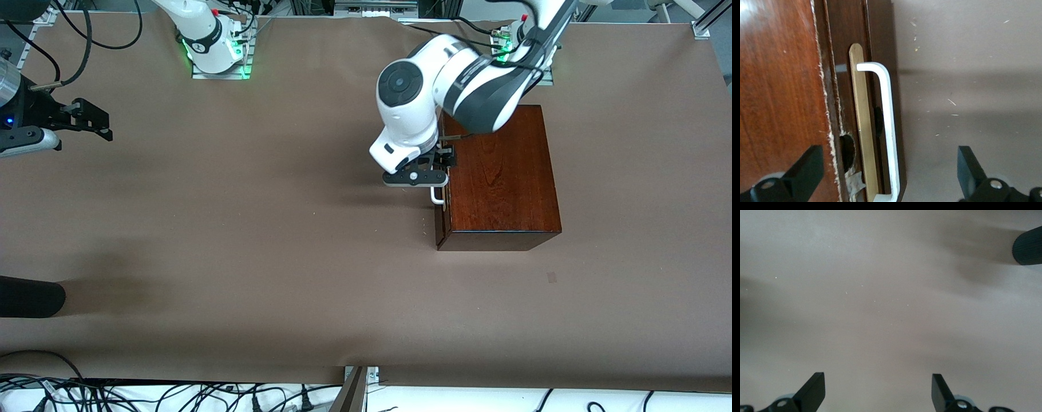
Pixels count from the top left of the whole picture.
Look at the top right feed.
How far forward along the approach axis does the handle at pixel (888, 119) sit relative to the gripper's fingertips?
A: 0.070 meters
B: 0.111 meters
A
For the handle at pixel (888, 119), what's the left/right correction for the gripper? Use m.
left 0.006 meters
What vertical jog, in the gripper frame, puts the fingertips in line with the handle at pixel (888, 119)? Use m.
up 0.004 meters
